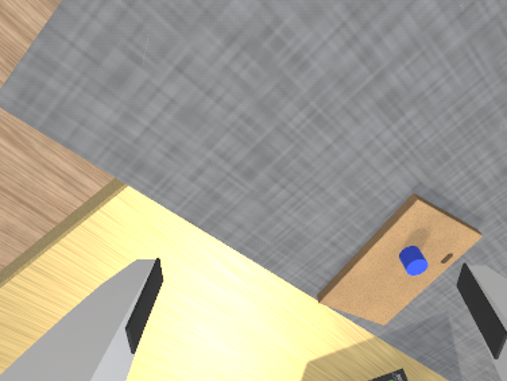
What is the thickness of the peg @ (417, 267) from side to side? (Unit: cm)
1.8
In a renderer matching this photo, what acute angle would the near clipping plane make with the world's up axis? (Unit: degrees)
55
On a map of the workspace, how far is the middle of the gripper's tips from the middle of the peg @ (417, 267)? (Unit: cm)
17.5
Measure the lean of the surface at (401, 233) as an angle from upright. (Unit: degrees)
90
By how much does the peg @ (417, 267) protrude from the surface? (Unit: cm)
1.6
